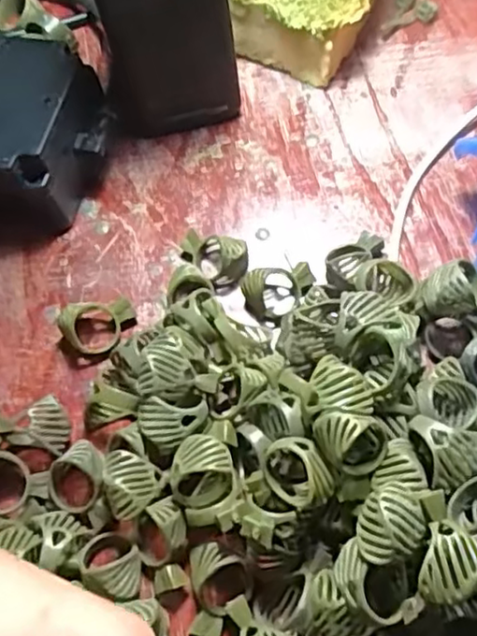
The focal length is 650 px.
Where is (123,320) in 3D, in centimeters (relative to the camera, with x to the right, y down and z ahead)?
(-5.0, 0.0, 28.7)

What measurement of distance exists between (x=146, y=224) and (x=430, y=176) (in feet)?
0.455

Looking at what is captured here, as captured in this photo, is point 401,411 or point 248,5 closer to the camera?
point 401,411

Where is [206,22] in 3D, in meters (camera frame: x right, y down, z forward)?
(-0.014, -0.130, 0.279)

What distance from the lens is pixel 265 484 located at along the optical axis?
0.235 m

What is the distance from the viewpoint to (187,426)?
0.246m

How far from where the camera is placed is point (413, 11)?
353 millimetres

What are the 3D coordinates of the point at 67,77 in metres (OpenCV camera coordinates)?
(-0.077, -0.110, 0.293)

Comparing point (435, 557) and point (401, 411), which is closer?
point (435, 557)

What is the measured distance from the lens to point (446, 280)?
0.245 metres

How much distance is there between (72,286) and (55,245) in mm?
24

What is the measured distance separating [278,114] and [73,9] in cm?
14.7

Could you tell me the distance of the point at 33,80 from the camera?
0.285 meters

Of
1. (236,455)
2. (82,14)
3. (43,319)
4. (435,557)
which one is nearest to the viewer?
(435,557)

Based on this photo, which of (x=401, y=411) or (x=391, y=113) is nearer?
(x=401, y=411)

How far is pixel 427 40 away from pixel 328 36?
72mm

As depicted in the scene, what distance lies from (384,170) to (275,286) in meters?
0.082

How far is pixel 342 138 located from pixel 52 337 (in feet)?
0.555

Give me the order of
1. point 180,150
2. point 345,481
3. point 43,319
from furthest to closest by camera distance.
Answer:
point 180,150 → point 43,319 → point 345,481

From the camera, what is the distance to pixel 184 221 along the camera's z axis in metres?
0.310

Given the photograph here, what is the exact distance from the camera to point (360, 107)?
332 mm

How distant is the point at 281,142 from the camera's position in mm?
325

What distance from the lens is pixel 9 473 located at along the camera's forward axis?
0.267m
